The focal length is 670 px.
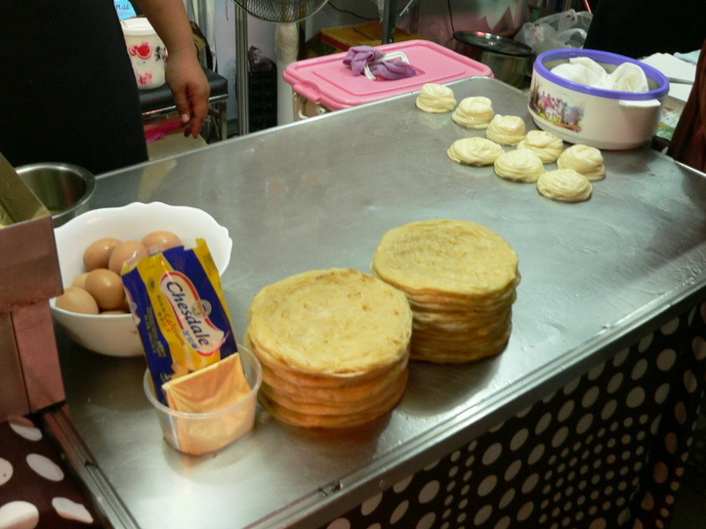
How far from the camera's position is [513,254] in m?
1.02

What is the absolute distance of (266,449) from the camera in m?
0.82

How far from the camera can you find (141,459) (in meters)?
0.80

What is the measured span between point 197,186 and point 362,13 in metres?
2.98

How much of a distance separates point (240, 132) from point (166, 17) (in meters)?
1.43

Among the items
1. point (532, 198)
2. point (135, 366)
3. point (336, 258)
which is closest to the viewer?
point (135, 366)

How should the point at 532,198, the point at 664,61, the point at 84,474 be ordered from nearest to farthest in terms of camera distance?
the point at 84,474
the point at 532,198
the point at 664,61

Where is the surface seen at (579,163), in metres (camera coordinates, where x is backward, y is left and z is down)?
(-1.48, -0.50, -0.22)

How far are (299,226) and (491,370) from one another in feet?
1.55

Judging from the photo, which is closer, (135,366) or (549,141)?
(135,366)

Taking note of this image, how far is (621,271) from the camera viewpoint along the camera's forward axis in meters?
1.19

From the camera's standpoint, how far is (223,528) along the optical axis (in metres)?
0.72

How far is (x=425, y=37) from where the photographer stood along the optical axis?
13.7 ft

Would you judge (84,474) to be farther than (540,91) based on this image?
No

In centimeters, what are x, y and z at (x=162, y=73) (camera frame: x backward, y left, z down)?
(-271, 77, -77)

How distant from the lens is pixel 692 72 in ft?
6.84

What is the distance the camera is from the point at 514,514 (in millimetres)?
1252

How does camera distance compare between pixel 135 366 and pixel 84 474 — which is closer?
pixel 84 474

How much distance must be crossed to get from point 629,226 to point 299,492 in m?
0.89

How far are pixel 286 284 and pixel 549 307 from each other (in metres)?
0.44

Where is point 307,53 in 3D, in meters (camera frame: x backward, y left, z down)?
(-3.70, 0.25, -1.17)

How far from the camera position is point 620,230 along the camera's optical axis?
132cm

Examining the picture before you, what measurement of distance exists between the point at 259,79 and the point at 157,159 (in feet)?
7.47
